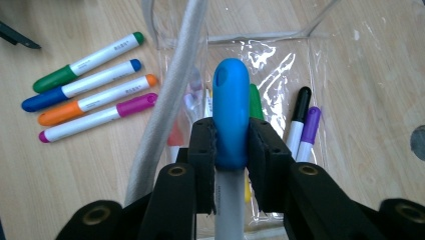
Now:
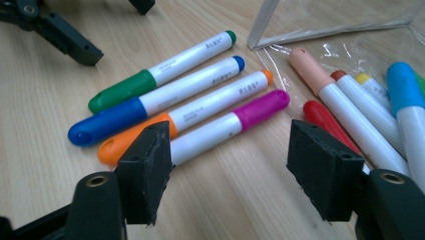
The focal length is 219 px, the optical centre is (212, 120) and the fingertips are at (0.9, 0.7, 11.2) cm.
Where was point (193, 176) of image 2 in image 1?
[92, 137]
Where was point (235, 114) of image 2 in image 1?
[116, 108]
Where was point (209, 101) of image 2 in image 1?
[104, 96]
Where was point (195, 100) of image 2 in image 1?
[97, 93]
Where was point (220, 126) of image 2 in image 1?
[105, 114]
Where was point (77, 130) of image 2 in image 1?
[25, 104]
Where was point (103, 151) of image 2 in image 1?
[40, 119]
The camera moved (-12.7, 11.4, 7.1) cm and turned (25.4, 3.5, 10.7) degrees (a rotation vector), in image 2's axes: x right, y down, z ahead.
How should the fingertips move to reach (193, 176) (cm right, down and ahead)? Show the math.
Match in image 1: (92, 137)
Lens distortion: small
With the camera's turn undone = (92, 137) rotated by (-25.4, -3.5, -10.7) degrees = (67, 279)
Parallax in x = 67 − 193 = -126 px
Pixels from centre = 67 − 212 = -145 px
Depth = (focal length × move right − pixels from centre × move ahead) / parallax = (219 × (-12.7) − (-145) × 7.1) / (-126) = (-2781.3 − (-1029.5)) / (-126) = -1751.8 / (-126) = 13.9 cm
Right of the camera = (x − centre x) × depth / focal length = (193 − 212) × 13.9 / 219 = -1.2 cm
Down from the camera = (y − centre y) × depth / focal length = (176 − 120) × 13.9 / 219 = 3.6 cm
From the fingertips = (right, down, depth) − fingertips = (-1.2, 3.6, 13.9) − (0.9, 0.7, 11.2) = (-2.1, 2.9, 2.7) cm
Between the fingers? no
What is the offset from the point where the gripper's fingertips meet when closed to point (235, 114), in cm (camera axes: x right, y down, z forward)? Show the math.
Match in image 1: (116, 108)
Lens distortion: small
With the camera's turn undone = (116, 108) rotated by (-25.4, -3.5, -10.7) degrees = (98, 233)
Parallax in x = 98 − 235 = -137 px
Pixels from centre = 98 − 212 = -114 px
Depth = (focal length × move right − pixels from centre × move ahead) / parallax = (219 × (-12.7) − (-114) × 7.1) / (-137) = (-2781.3 − (-809.4)) / (-137) = -1971.9 / (-137) = 14.4 cm
Right of the camera = (x − centre x) × depth / focal length = (235 − 212) × 14.4 / 219 = 1.5 cm
Down from the camera = (y − centre y) × depth / focal length = (114 − 120) × 14.4 / 219 = -0.4 cm
From the fingertips = (right, down, depth) − fingertips = (1.5, -0.4, 14.4) − (0.9, 0.7, 11.2) = (0.6, -1.1, 3.2) cm
Between the fingers? no
